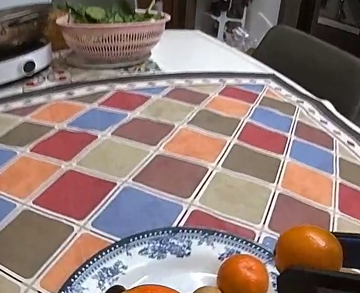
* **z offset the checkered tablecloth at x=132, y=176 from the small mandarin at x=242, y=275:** 139 mm
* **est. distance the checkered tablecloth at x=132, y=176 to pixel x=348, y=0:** 2770 mm
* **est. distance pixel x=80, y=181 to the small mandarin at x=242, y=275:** 203 mm
